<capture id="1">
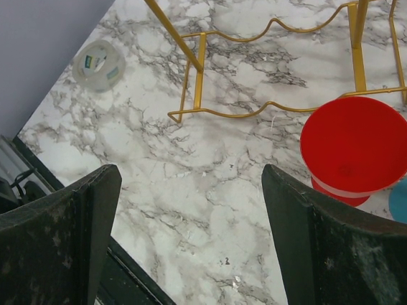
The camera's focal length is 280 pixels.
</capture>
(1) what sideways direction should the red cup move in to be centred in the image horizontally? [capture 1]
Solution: left
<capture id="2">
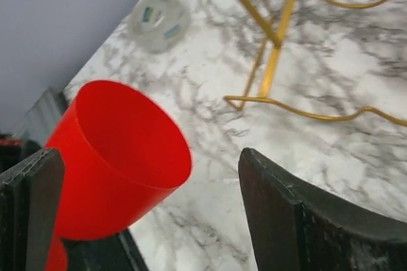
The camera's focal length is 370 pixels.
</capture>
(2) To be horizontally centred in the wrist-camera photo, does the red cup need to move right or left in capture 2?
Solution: right
